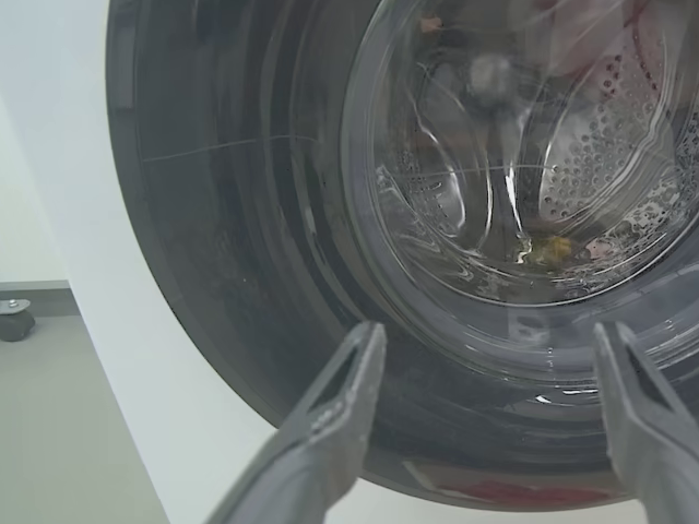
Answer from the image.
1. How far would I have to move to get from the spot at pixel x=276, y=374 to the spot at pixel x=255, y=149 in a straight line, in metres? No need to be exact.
0.12 metres
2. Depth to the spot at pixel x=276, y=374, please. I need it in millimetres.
312 millimetres
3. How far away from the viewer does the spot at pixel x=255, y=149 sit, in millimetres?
266 millimetres
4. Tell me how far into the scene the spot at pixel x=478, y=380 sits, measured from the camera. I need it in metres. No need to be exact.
0.33 metres
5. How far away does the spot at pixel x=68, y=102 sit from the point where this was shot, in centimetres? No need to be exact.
28 centimetres
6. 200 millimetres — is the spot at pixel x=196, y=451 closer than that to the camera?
No
